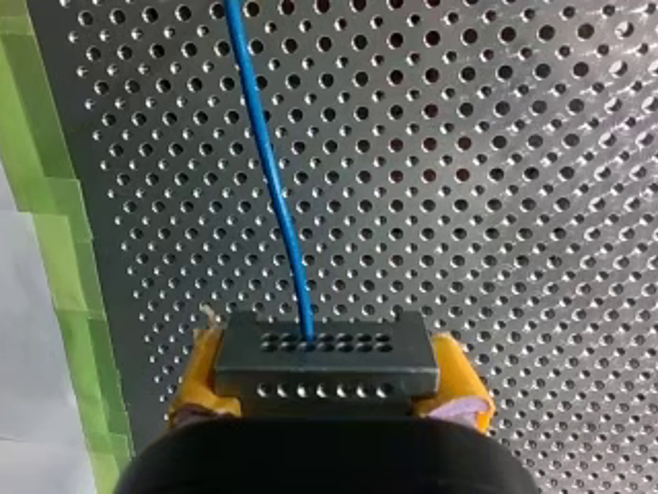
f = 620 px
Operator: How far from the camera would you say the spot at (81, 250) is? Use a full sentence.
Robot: The camera sees the spot at (81, 250) at a depth of 44.3cm.
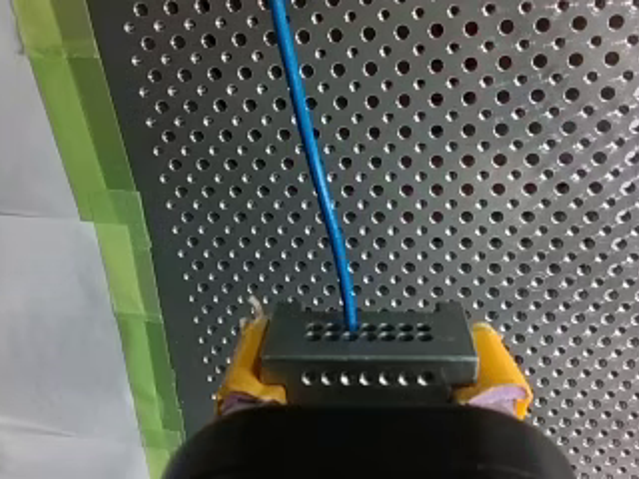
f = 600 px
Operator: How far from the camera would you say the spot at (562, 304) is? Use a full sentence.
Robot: The camera sees the spot at (562, 304) at a depth of 42.2cm.
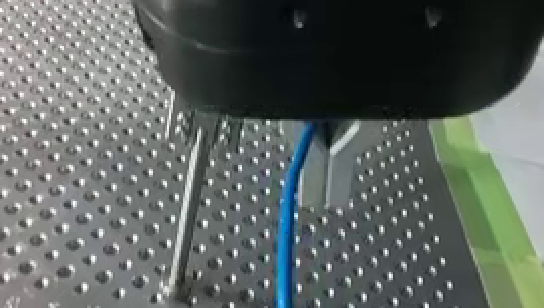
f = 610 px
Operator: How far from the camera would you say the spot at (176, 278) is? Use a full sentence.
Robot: The camera sees the spot at (176, 278) at a depth of 33.2cm.
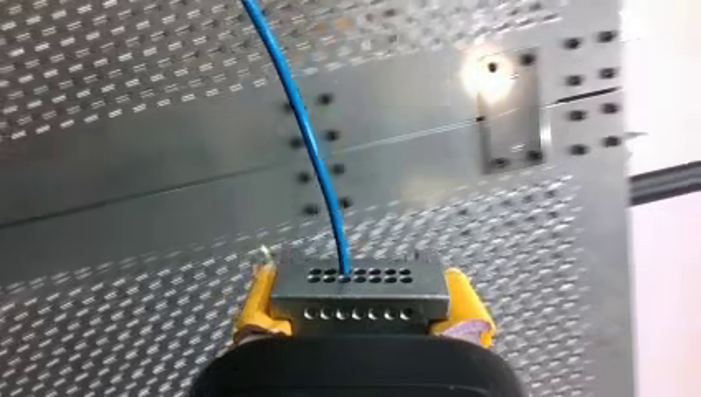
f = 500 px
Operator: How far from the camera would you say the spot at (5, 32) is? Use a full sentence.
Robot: The camera sees the spot at (5, 32) at a depth of 38.6cm.
